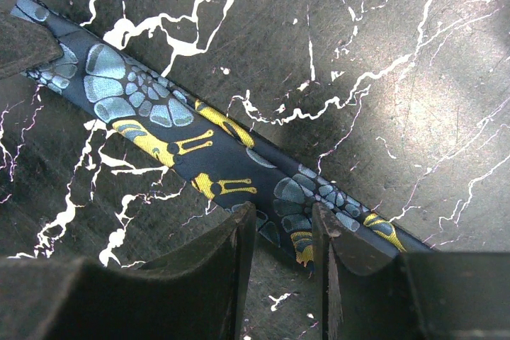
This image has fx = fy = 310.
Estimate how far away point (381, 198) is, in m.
0.15
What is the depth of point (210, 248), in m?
0.09
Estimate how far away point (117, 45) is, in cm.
15.1
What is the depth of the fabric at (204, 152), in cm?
15.5
